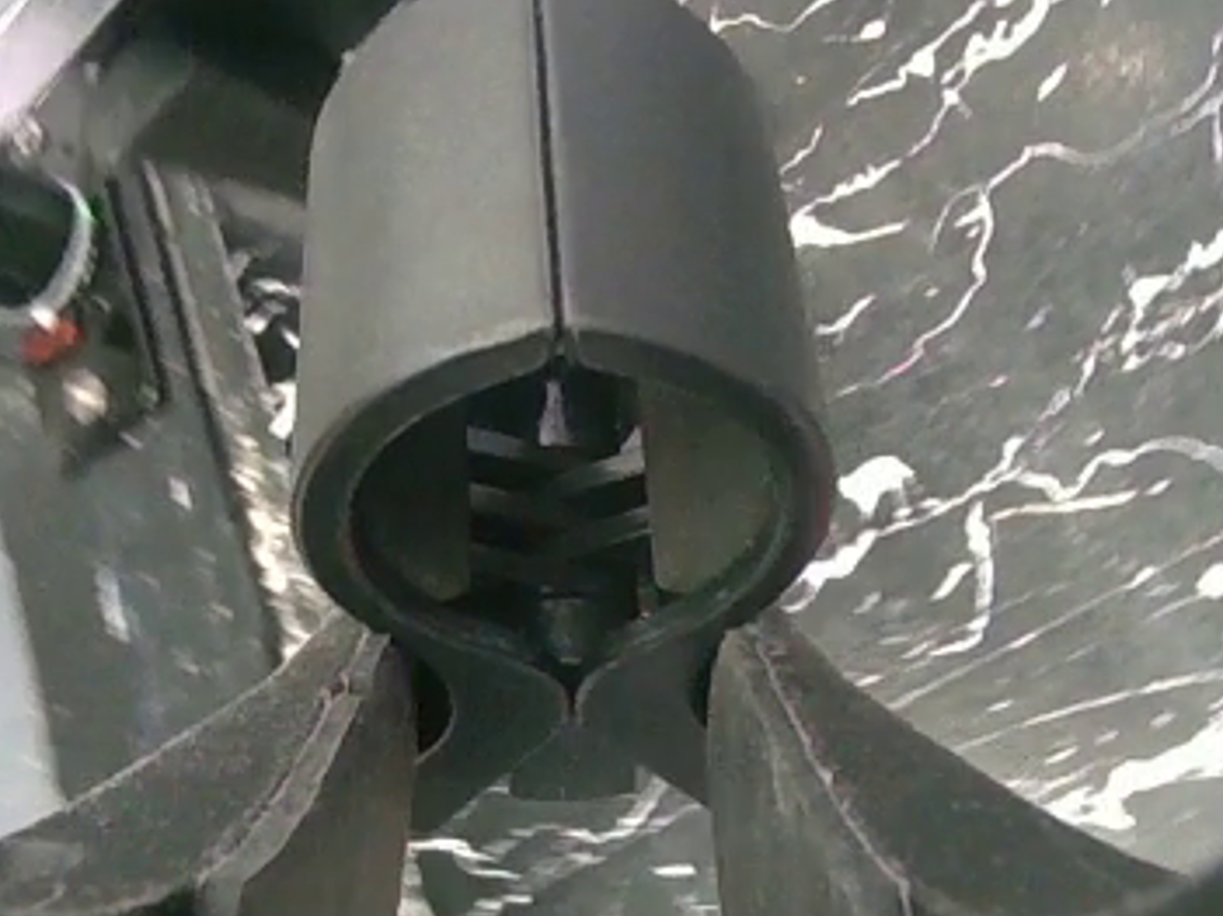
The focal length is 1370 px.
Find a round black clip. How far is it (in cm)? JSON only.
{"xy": [566, 471], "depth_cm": 12.9}
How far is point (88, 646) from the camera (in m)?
0.550
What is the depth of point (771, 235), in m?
0.114
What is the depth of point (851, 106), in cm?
41.1
